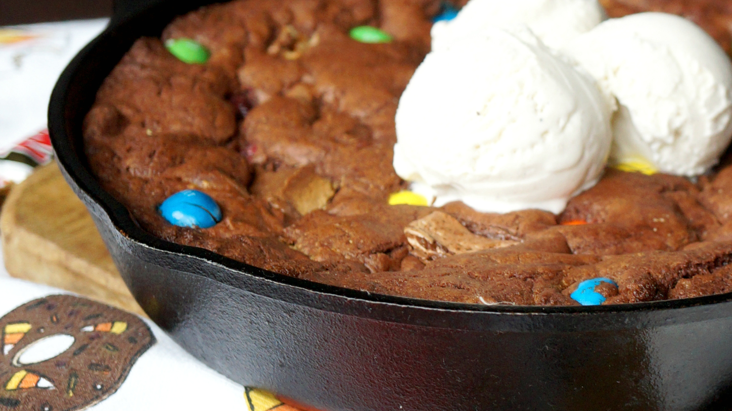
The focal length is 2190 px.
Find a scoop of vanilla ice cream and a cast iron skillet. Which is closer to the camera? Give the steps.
Scoop of vanilla ice cream: pixel (501, 123), depth ~ 60.1 cm
Cast iron skillet: pixel (461, 342), depth ~ 51.6 cm
Comparison: 51.6 < 60.1
Closer: cast iron skillet
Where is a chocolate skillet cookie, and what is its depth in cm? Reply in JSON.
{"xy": [624, 235], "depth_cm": 59.9}
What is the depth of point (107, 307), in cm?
62.3
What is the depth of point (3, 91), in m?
0.77
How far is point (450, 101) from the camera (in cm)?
60.6
